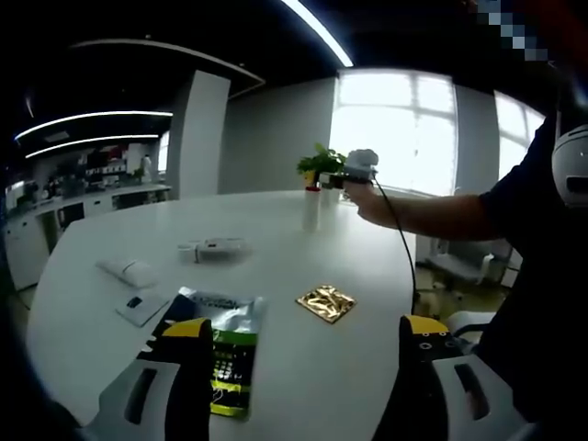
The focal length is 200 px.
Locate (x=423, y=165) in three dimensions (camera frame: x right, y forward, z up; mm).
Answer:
(1457, 1944, 799)

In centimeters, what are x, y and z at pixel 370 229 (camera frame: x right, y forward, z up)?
(24.5, 67.6, 0.9)

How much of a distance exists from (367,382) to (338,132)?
8.942ft

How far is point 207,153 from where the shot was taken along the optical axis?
2.535 m

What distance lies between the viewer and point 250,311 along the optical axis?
0.688 ft

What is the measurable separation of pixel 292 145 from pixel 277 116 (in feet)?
2.087

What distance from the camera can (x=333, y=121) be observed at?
2.339 meters

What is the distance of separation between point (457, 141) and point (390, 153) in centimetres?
93.8

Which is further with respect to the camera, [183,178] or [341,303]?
[183,178]

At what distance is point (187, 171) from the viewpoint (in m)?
2.352

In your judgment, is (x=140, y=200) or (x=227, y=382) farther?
(x=140, y=200)

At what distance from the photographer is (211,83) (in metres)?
2.110

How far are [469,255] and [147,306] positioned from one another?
2.125 m

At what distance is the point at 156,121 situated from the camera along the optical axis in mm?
3555

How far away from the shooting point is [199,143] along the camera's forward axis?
7.795 feet

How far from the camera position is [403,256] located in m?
0.440

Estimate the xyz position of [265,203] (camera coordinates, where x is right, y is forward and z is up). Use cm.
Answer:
(-20.0, 100.6, 14.8)

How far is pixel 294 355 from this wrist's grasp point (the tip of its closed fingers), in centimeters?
7.9

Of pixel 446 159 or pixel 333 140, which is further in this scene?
pixel 333 140

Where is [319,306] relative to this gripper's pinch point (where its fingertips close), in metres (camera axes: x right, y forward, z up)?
(0.023, 0.113, -0.046)

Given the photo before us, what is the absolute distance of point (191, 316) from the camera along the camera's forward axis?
0.594 feet

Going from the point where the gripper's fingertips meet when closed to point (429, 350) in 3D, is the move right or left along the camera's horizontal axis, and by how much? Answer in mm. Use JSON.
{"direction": "right", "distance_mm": 60}

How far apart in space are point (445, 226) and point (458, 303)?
1.681m

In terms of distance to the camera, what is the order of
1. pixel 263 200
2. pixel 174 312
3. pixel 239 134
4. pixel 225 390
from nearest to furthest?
pixel 225 390 < pixel 174 312 < pixel 263 200 < pixel 239 134

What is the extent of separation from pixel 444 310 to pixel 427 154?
1763 millimetres

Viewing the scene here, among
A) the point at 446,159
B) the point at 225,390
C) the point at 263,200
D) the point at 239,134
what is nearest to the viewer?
the point at 225,390

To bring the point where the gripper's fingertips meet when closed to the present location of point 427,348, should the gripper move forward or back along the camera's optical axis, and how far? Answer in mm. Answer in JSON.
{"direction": "back", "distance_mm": 61}
